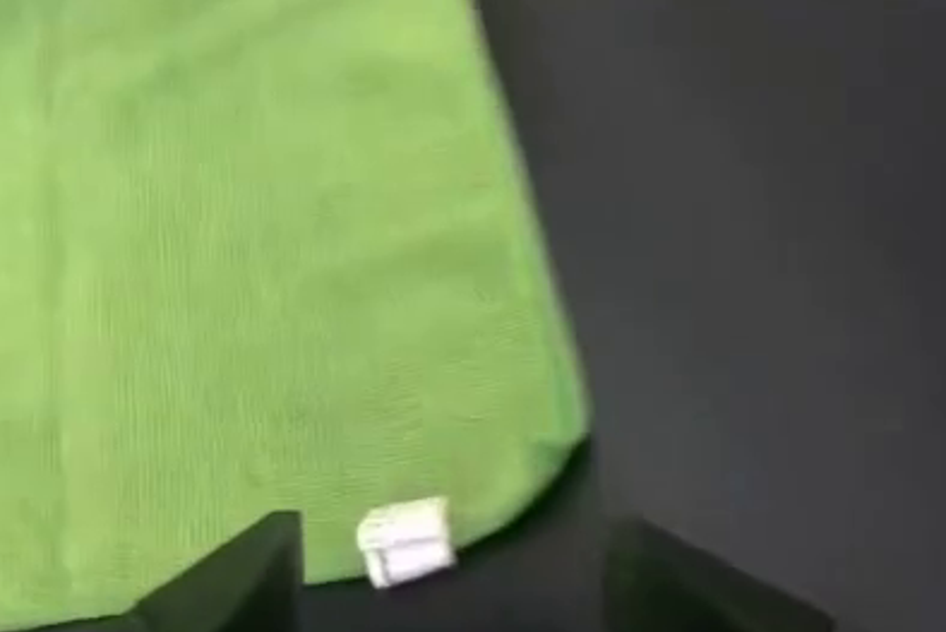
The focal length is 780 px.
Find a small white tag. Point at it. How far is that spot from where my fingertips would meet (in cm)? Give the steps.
Where the fingertips would meet: at (462, 540), depth ≈ 10.9 cm
Small white tag: at (404, 544), depth ≈ 19.9 cm
Ahead = object depth - fingertip depth = 19.9 - 10.9 = 9.0 cm
Right of the fingertips ≈ -0.6 cm
Down from the fingertips ≈ 1.6 cm
Straight-line distance = sqrt(ahead^2 + right^2 + down^2) = sqrt(9.0^2 + (-0.6)^2 + 1.6^2) = 9.2 cm
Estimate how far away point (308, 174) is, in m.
0.248
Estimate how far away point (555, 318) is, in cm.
20.9
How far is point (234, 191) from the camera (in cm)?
25.5
